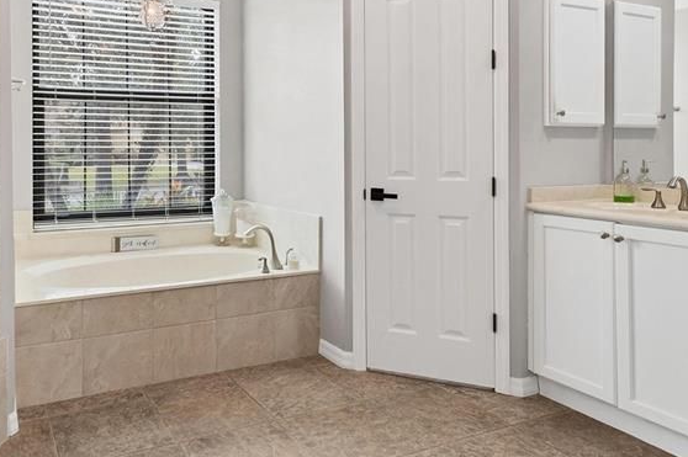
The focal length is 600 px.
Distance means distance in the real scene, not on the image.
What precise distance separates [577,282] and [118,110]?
9.42 feet

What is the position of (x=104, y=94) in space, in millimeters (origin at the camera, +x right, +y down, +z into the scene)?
(-1604, -896, 3749)

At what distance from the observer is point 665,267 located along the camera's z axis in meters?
2.45

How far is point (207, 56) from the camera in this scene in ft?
13.6

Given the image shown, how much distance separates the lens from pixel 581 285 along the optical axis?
2.77 metres

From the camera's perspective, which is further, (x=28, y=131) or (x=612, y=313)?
(x=28, y=131)

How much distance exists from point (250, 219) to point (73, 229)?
1186 mm

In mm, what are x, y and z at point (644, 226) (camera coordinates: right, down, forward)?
(1102, -25, 2509)

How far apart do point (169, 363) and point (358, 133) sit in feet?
4.87

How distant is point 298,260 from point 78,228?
4.72 feet

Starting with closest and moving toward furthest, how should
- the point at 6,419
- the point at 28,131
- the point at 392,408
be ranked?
the point at 6,419 → the point at 392,408 → the point at 28,131

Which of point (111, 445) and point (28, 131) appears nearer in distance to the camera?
point (111, 445)

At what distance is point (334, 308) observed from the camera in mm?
3311

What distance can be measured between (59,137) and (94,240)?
0.71 meters

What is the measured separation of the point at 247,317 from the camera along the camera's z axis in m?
3.15

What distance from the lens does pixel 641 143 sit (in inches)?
123

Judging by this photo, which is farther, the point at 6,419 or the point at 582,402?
the point at 582,402

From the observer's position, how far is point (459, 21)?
288 cm

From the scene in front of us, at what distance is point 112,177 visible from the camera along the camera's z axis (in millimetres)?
3847

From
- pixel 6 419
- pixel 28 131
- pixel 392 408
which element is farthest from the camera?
pixel 28 131

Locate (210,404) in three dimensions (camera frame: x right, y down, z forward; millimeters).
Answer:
(-610, 784, 2714)

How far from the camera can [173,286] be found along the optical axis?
2886 mm

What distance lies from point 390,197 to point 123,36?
7.10 feet
